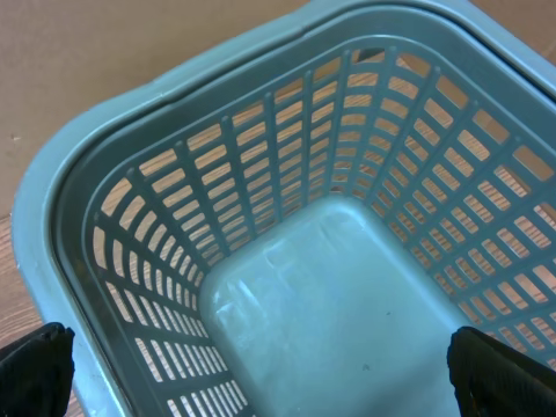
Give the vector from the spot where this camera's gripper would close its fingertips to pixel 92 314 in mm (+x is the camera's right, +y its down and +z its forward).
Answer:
(-79, 12, 67)

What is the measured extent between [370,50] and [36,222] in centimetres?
22.8

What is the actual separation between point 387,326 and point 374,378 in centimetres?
5.4

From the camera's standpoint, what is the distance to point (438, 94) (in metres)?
0.25

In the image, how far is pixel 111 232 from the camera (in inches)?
8.71

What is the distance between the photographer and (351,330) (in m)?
0.40

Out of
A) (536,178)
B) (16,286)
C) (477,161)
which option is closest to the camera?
(536,178)

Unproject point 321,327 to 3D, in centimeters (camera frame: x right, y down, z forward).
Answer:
(4.6, 12.5, 39.6)

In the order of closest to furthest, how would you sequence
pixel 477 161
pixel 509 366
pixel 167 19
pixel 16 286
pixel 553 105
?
pixel 509 366 → pixel 553 105 → pixel 477 161 → pixel 167 19 → pixel 16 286

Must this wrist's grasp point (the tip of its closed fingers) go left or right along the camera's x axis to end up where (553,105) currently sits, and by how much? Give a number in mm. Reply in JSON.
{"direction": "right", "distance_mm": 142}

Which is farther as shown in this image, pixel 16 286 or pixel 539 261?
pixel 16 286

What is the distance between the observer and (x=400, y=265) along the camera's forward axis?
0.42 m

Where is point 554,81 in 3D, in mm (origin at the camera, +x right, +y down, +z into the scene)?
(139, -64, 191)

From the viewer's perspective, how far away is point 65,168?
0.18 m

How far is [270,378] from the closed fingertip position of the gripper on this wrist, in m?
0.31

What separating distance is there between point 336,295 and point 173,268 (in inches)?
7.07

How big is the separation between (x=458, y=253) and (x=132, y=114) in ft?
0.96

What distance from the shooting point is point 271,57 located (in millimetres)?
207

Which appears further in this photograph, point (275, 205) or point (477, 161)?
point (275, 205)

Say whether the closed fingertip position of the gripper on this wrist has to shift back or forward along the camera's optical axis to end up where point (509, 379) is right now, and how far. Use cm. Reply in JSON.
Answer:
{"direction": "back", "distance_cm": 2.2}

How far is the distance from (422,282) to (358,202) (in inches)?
4.36

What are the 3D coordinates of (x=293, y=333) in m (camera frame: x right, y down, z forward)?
(0.016, 0.130, 0.394)

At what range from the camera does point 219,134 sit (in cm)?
25.5

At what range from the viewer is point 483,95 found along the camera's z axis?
8.67 inches

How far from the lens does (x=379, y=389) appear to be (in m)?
0.37

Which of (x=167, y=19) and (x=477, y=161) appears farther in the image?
(x=167, y=19)

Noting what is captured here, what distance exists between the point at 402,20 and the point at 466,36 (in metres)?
0.04
